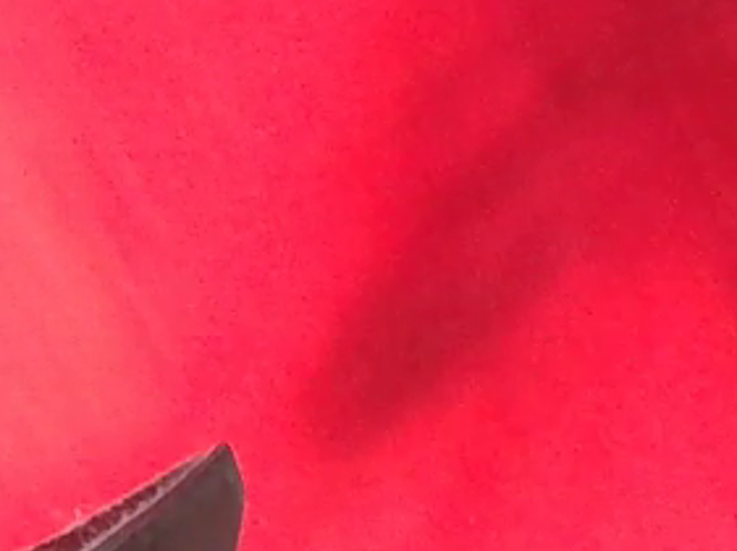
| the spot at pixel <478, 295> observed depth (centimetres) | 16.3 |
| the spot at pixel <360, 486> depth value (centimetres) | 18.4 |
| 3D dist the spot at pixel <79, 339> to the spot at pixel <100, 98> (centimetres) | 4.5 |
| the spot at pixel <444, 161>/the spot at pixel <79, 339> farther from lens | spot at pixel <79, 339> |
| distance camera to the spot at pixel <300, 337> (centimetres) | 17.5 |
